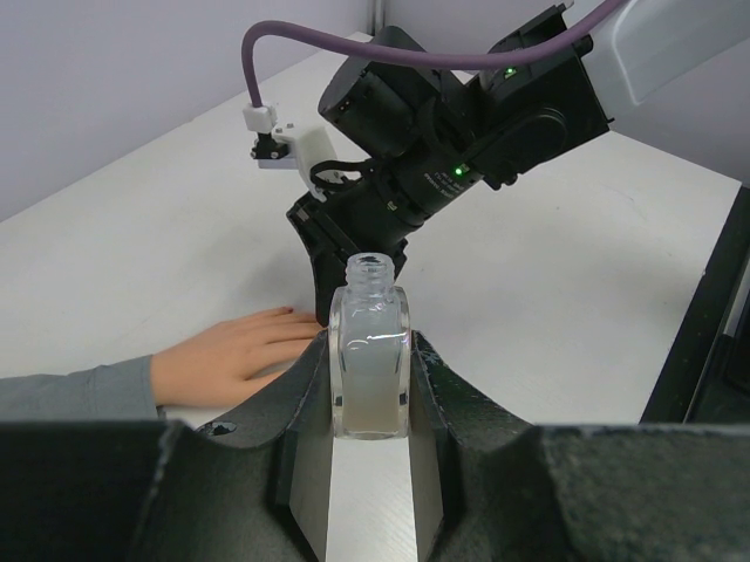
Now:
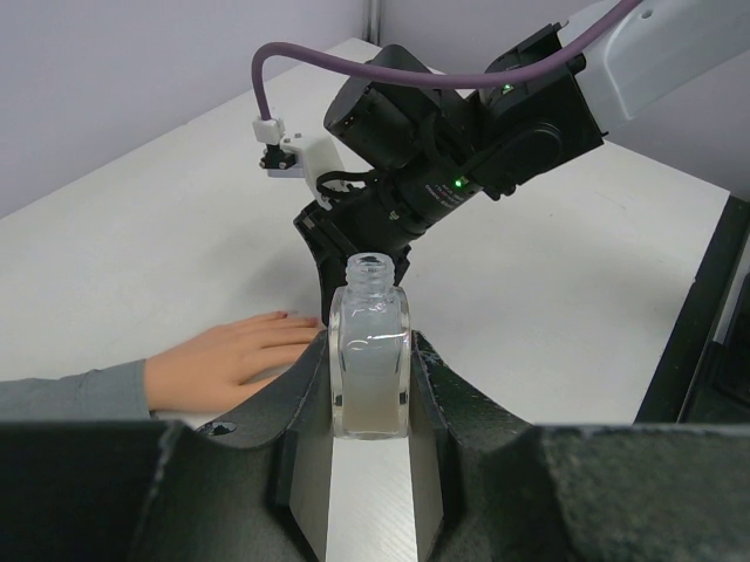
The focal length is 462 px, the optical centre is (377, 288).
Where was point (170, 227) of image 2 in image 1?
[176, 224]
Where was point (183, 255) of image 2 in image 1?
[189, 252]
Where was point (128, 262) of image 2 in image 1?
[135, 259]
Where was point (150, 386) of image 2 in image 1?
[157, 382]
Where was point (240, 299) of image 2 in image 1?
[246, 294]
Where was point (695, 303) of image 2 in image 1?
[705, 296]
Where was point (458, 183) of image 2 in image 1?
[459, 171]
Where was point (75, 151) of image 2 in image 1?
[82, 149]
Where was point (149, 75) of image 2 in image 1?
[154, 72]
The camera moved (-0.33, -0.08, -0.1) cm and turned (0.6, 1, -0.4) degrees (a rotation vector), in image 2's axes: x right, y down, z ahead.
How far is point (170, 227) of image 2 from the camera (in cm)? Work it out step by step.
Same point in image 1: (176, 224)
Lens distortion: small
Corrected for the turn = (176, 224) rotated by (-0.6, -1, 0.4) degrees = (167, 227)
Disparity in x = 167 - 170 = -3 px, too small to triangulate
Depth by eye ~ 55.9 cm
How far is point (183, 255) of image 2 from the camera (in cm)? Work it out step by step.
Same point in image 1: (189, 252)
Lens distortion: small
Corrected for the turn = (189, 252) rotated by (-0.6, -1, 0.4) degrees = (180, 255)
Disparity in x = 180 - 183 = -3 px, too small to triangulate
Depth by eye ~ 53.1 cm
